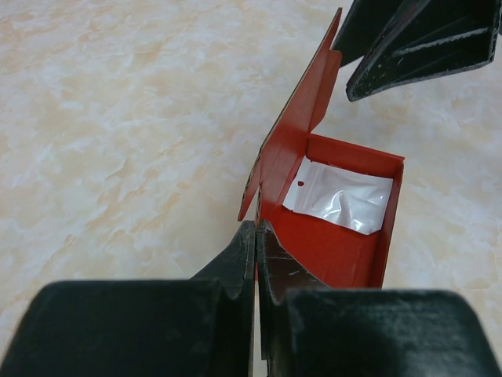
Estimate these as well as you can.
If I wanted my jaws lined up with the small whitish plastic wrapper, how far would I slide sideways? No need to be exact. Answer in a sentence. -> Lining my fingers up with the small whitish plastic wrapper takes a sideways move of 75 millimeters right.
So is the box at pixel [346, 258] left of the fingers, or right of them? Answer in a sentence. -> Compared with the jaws, the box is off to the right.
Estimate the camera's range to the box. No need to be exact. Answer in a sentence. -> Looking through the camera, the box is about 224 millimeters away.
Still short of the small whitish plastic wrapper after the jaws advance 100 millimeters straight ahead? True or false? -> False.
